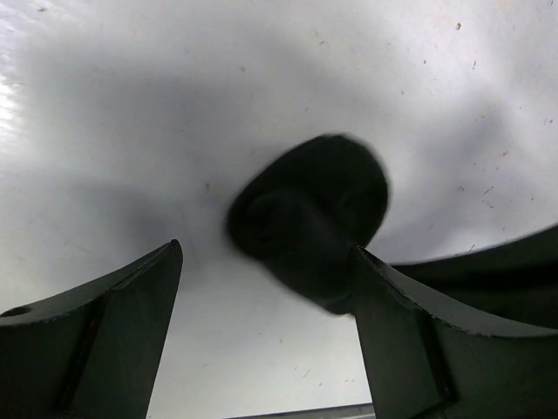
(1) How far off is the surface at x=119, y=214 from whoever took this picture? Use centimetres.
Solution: Approximately 14.1 centimetres
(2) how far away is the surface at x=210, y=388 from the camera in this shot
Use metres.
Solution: Approximately 0.220 metres
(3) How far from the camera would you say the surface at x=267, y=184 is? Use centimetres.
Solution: Approximately 15.9 centimetres
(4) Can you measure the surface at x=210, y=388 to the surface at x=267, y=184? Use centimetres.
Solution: Approximately 14.6 centimetres
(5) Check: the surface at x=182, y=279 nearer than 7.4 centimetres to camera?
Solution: No
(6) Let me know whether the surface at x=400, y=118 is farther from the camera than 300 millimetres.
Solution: No
